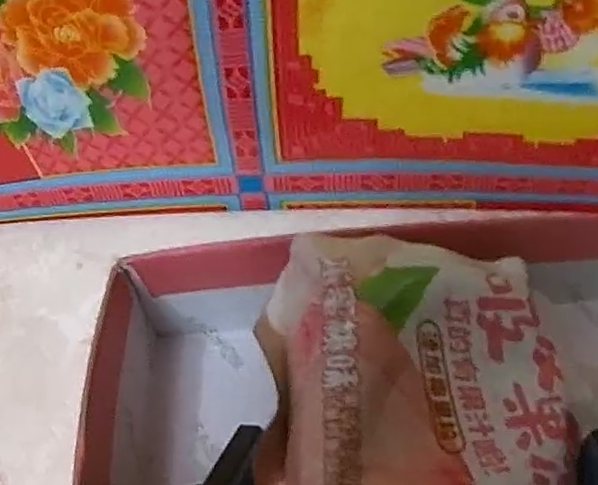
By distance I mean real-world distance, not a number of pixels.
- the spot at (501, 77) distance from the spot at (572, 304): 0.070 metres
- viewer distance to the spot at (584, 58): 0.131 metres
- farther of the spot at (318, 351) and the spot at (444, 170): The spot at (444, 170)
- nearer the camera, the spot at (197, 38) or the spot at (515, 462): The spot at (515, 462)
- sensor-to-spot at (501, 77) distance: 0.139 metres
